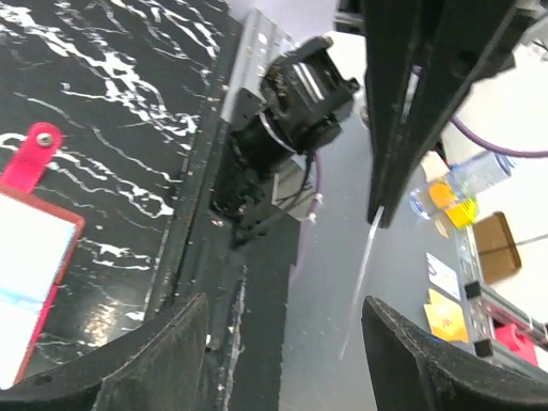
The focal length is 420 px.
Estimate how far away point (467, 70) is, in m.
0.139
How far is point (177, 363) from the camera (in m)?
0.107
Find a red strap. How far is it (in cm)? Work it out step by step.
Location: (25, 170)
Edges: (14, 187), (52, 125)
Span in the image = √((52 − 14)² + (187 − 125)²) = 73 px
True span ≈ 5.3 cm
Distance = focal length × true span / span in the image = 420 × 5.3 / 73 = 30.5 cm
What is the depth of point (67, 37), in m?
0.386
